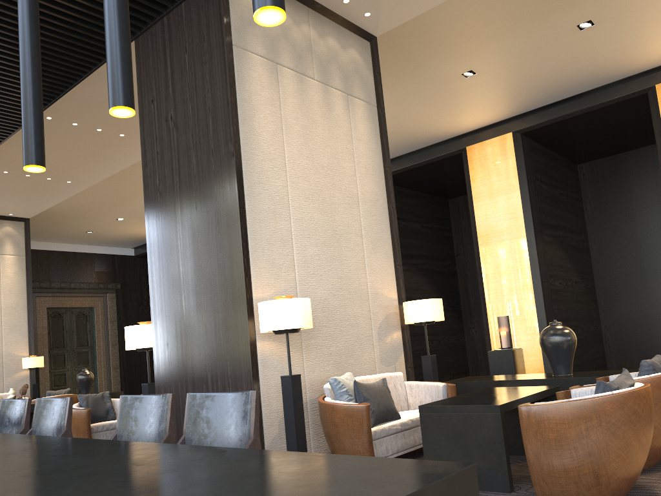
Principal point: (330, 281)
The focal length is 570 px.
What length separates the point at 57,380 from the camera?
14.9 meters

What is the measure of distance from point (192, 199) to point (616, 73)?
658 cm

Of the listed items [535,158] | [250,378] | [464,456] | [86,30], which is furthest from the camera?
[535,158]

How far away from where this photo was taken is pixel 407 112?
871 cm

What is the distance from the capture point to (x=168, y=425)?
8.47ft

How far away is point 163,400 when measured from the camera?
2681 millimetres

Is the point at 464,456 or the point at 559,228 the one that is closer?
the point at 464,456

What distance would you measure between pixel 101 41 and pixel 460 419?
4599 mm

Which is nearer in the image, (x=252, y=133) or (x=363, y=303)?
(x=252, y=133)

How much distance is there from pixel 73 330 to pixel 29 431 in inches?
508

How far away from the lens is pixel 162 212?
4902 millimetres

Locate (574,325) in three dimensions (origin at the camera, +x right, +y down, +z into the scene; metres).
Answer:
(4.26, 0.76, 9.99)

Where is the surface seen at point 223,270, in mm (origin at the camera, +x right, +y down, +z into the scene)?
(-812, -88, 4346)

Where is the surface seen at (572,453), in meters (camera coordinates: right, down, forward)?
(1.24, 0.88, 2.93)

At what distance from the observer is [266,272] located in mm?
4394

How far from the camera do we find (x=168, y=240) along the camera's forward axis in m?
4.84

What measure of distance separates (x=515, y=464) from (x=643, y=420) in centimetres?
134

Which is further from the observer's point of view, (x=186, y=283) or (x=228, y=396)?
(x=186, y=283)

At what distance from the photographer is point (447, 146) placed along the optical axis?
10.2 metres

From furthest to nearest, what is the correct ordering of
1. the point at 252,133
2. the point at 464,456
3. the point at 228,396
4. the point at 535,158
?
the point at 535,158
the point at 252,133
the point at 464,456
the point at 228,396

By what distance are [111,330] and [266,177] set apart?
1293 cm

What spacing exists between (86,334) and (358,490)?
1610 centimetres

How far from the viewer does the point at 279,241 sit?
4.55 m
